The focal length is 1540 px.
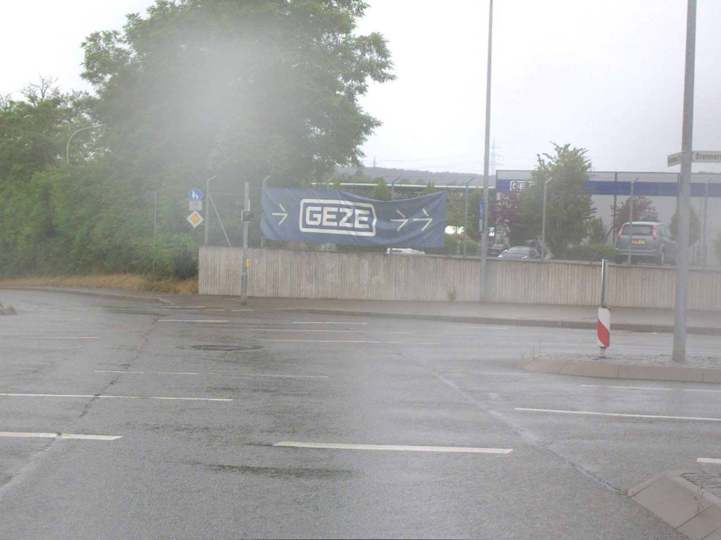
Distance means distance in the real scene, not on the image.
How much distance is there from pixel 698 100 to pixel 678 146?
63 centimetres

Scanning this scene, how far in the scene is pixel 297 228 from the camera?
44.7m

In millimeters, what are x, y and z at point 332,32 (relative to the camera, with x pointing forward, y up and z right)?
(48896, 7477, -871)

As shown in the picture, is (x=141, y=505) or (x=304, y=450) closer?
(x=141, y=505)

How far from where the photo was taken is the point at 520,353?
22.7m

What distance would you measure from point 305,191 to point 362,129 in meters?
5.51

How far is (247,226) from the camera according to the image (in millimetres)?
48608

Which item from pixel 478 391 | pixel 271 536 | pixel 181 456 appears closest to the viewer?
pixel 271 536

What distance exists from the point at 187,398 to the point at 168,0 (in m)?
43.6

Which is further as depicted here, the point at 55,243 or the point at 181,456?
the point at 55,243

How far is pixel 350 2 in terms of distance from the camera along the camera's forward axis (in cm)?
5056

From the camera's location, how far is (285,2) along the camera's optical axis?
4636 centimetres

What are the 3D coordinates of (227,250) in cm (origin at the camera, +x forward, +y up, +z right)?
(4651, 58, -400)

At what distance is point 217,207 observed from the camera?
4743cm

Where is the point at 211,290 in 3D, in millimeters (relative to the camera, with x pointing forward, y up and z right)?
(47153, -635, -4549)

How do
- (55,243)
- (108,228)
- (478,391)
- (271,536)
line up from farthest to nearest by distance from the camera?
(55,243) → (108,228) → (478,391) → (271,536)

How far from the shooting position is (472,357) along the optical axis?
71.1 ft

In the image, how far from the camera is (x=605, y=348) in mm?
20094

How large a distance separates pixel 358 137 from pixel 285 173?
2641mm

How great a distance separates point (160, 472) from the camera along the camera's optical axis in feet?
34.4

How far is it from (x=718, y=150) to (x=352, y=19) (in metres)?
34.9

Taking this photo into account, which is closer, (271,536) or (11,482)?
(271,536)

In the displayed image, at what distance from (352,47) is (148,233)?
634 inches
